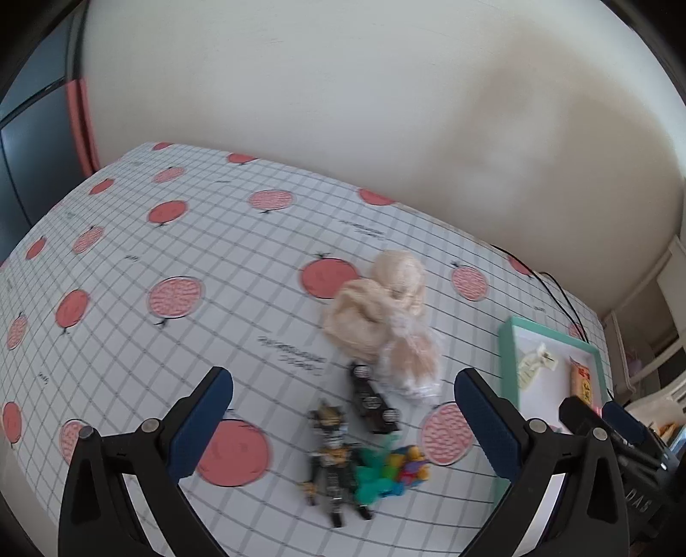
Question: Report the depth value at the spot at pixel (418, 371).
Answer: Approximately 0.220 m

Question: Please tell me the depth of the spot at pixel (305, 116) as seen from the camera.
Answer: Approximately 0.437 m

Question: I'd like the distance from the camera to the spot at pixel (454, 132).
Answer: Approximately 0.363 m

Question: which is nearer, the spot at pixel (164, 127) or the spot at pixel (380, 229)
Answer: The spot at pixel (380, 229)

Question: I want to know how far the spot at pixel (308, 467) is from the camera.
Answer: Approximately 0.182 m

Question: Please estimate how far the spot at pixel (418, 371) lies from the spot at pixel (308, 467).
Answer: Approximately 0.126 m

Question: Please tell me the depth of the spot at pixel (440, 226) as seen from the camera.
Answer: Approximately 0.413 m

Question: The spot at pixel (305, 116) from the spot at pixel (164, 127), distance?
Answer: Approximately 0.509 m

